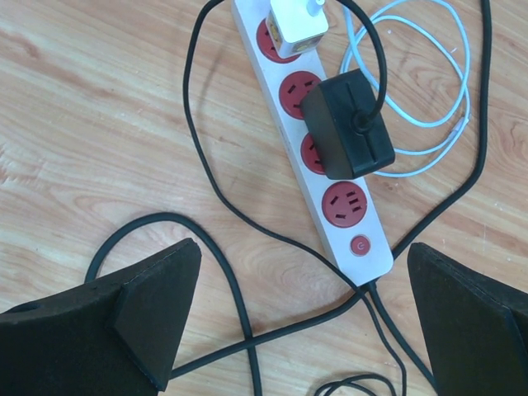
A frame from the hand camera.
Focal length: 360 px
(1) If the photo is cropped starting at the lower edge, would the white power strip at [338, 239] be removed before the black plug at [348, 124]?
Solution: yes
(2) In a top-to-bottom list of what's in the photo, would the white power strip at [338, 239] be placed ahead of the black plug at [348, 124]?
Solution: no
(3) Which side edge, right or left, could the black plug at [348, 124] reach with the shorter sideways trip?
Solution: right
